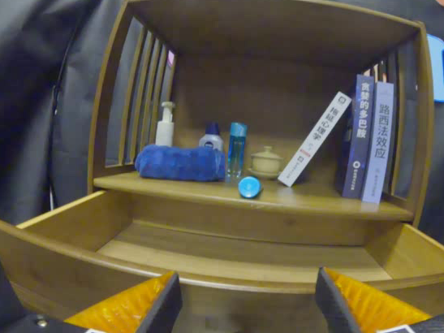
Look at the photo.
What's the 3D distance the small jar at (266,160) to the drawer at (245,253)? A rough figure will do. Tell me briefly.
Answer: Looks like 263 millimetres.
Distance of the counter at (309,203) from the lens? A rough figure will do. Tell me briefly.
Answer: Depth: 388 millimetres.
Distance of the blue towel at (179,162) from camera < 800 millimetres? Write 1 for yes and 0 for no.
Answer: 1
whether the drawer at (245,253) is farther from the viewer than the small jar at (266,160)
Write 1 for yes and 0 for no.
Answer: 0
How far back from the lens is the surface at (192,48)? A rough figure will do. Answer in a sentence.
Answer: I'd estimate 662 millimetres.
please estimate depth for the surface at (61,127)
A rough figure will do. Tell me briefly.
Answer: Close to 699 millimetres.
